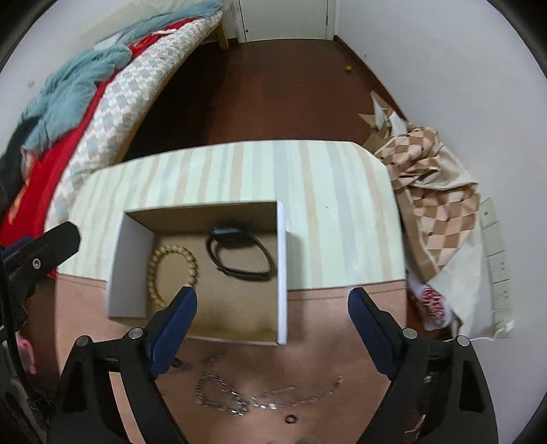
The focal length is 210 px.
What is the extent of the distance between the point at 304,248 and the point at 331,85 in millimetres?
1266

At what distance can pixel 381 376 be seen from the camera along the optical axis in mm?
178

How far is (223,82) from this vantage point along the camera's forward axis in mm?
1117

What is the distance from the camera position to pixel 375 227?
0.238m

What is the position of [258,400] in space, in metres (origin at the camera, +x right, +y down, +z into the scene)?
(-0.016, 0.188, 0.181)

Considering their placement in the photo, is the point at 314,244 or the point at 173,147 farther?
the point at 173,147

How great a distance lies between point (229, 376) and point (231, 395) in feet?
0.084

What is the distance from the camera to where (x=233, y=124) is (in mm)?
941

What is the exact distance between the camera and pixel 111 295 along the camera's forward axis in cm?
16.4

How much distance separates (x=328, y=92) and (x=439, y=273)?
109.5 centimetres

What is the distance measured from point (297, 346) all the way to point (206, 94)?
4.594ft

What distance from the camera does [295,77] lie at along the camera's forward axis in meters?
1.086

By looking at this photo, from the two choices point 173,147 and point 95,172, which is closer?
point 95,172

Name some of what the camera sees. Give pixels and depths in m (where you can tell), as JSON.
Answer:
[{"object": "beige bead bracelet", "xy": [172, 269]}, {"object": "striped cloth", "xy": [325, 192], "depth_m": 0.261}, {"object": "open white cardboard box", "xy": [281, 273], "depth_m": 0.160}, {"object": "black band", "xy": [239, 255]}, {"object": "pink cloth", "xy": [325, 341], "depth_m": 0.201}, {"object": "small dark ring", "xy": [291, 418]}]

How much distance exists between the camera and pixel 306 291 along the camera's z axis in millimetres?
222

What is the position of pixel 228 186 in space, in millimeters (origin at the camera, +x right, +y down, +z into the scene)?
(-59, -61, 276)

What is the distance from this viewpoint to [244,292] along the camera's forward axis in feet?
0.737

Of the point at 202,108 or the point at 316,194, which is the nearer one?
the point at 316,194
